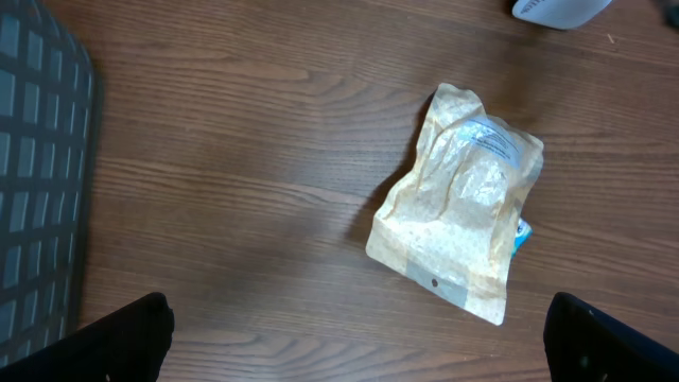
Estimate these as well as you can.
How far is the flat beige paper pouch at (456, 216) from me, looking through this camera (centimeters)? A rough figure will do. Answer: 34
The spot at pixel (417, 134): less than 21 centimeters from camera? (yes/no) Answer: No.
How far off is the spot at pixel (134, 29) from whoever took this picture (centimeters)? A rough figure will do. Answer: 35
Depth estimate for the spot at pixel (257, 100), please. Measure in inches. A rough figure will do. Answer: 14
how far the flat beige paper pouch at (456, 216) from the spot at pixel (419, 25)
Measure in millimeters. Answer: 219
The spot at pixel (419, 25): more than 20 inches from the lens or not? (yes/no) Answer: No.
